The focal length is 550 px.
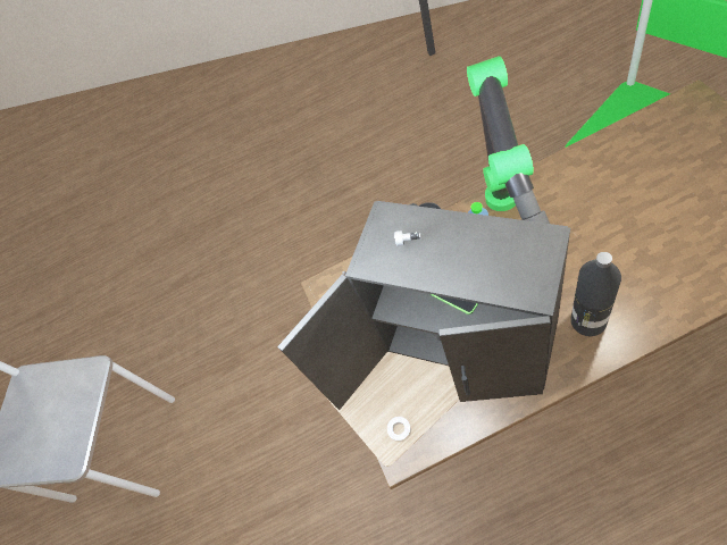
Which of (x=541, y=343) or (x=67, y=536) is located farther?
(x=67, y=536)

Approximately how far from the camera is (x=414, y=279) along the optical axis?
1102 mm

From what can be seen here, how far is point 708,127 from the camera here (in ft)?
5.280

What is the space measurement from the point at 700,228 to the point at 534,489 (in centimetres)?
99.5

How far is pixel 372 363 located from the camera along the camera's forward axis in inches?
57.26

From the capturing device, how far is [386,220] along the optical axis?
3.909 ft

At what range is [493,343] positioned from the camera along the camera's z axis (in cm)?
106.5

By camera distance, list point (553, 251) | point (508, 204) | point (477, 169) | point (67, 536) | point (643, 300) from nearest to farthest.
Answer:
point (553, 251)
point (643, 300)
point (508, 204)
point (67, 536)
point (477, 169)

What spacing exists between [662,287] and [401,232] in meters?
0.750

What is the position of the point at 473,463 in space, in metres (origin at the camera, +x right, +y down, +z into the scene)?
(0.389, 0.680, 1.949)

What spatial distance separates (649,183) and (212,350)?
1.832 m

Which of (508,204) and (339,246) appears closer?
(508,204)

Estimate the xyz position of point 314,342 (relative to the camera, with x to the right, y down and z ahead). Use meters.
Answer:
(-0.106, 0.149, 1.173)

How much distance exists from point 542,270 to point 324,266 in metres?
1.577

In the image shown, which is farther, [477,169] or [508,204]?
[477,169]

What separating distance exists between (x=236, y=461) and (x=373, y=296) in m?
1.225

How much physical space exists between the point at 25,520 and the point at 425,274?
2.158m

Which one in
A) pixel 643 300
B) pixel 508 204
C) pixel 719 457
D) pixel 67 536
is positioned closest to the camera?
pixel 643 300

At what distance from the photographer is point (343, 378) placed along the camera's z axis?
136.8 centimetres

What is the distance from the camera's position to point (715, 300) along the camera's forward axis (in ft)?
4.453

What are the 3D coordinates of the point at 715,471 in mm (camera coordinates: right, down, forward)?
(1129, 640, 1762)

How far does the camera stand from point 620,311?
1.400 meters

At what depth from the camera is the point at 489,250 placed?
1.094 metres
